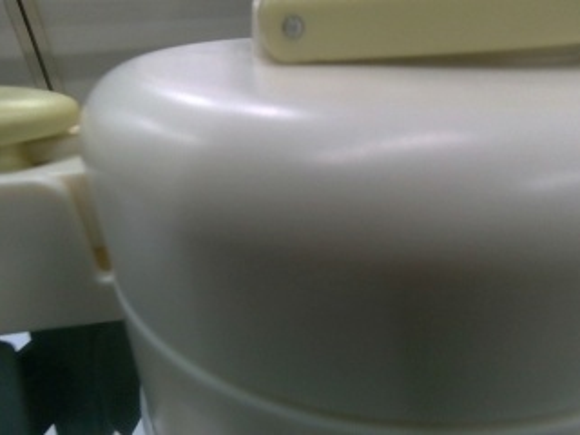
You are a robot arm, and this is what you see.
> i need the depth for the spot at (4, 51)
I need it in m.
The camera is 1.1 metres from the spot at (4, 51).
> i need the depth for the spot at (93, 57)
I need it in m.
The camera is 1.2 metres from the spot at (93, 57).
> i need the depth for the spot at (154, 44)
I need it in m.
The camera is 1.3 metres from the spot at (154, 44).
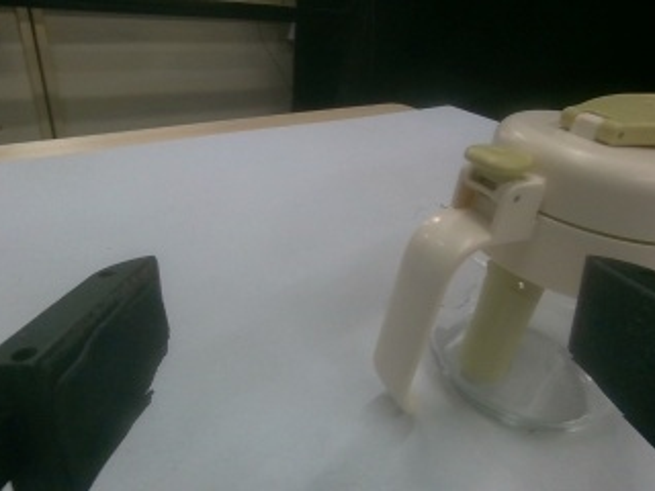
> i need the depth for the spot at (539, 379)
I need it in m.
The camera is 0.2 metres from the spot at (539, 379).
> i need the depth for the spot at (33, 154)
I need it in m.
The camera is 0.4 metres from the spot at (33, 154).
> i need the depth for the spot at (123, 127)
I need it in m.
The camera is 1.5 metres from the spot at (123, 127).
